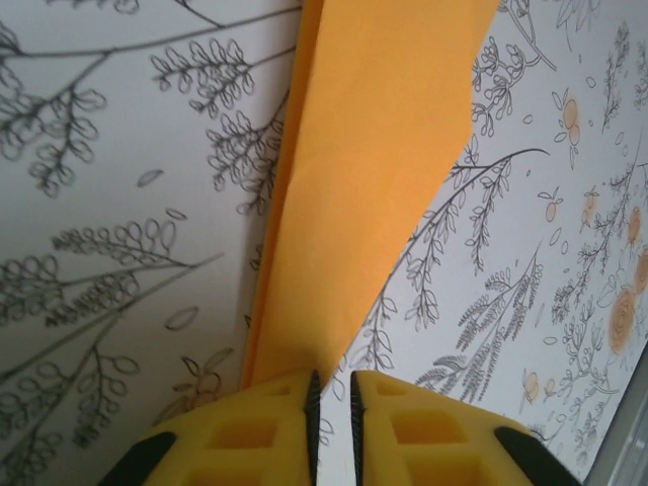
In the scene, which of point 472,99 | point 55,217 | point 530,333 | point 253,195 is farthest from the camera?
point 530,333

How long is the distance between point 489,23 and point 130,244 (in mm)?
125

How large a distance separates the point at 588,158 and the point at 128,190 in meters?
0.195

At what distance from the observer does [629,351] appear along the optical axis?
246 mm

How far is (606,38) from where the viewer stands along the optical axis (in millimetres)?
180

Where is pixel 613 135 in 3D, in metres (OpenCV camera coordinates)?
(0.143, -0.054, 0.195)

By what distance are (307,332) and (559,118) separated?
141 mm

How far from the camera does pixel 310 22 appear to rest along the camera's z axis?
0.275ft

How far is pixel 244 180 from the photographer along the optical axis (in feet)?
0.268

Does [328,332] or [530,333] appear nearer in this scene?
[328,332]

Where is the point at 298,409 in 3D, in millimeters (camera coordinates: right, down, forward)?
(-5, 30, 71)

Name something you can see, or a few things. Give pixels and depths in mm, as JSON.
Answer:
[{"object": "paper plane", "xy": [375, 152], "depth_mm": 95}]

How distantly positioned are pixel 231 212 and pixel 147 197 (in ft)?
0.053

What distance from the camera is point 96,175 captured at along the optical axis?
66mm

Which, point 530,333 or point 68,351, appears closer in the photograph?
point 68,351

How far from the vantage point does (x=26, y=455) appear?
6.4 centimetres

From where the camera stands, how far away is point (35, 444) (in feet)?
0.211

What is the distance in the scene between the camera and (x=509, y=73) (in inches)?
5.33
